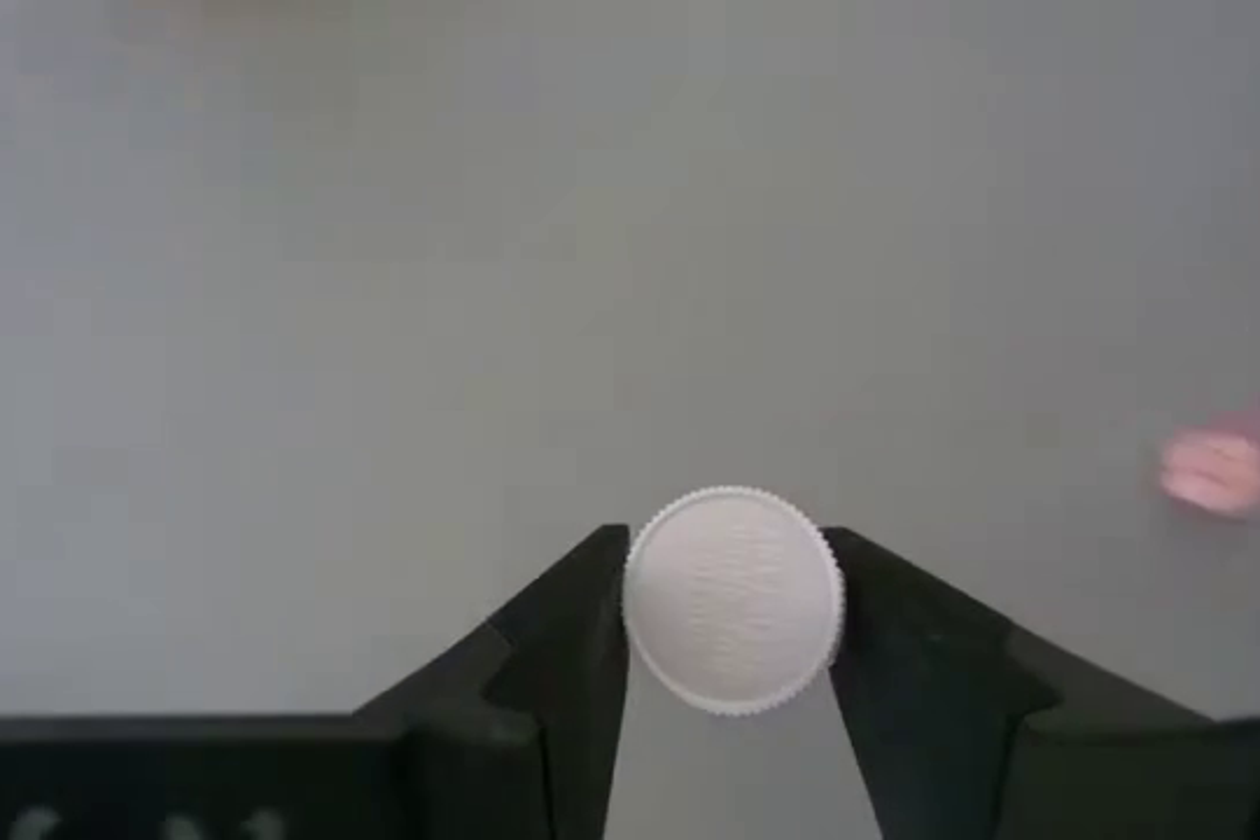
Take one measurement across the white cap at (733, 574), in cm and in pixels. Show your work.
Real span ~ 2.6 cm
Edge pixels: (733, 486), (733, 715)
Span in pixels = 715 - 486 = 229 px
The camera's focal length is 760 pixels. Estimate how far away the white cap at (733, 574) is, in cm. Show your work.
Distance from the camera = focal length * real span / span in pixels = 760 * 2.6 / 229 = 8.6 cm
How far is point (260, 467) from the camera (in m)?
0.220
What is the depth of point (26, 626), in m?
0.223
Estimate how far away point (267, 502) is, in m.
0.217
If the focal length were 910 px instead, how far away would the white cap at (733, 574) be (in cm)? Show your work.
Distance from the camera = focal length * real span / span in pixels = 910 * 2.6 / 229 = 10.3 cm
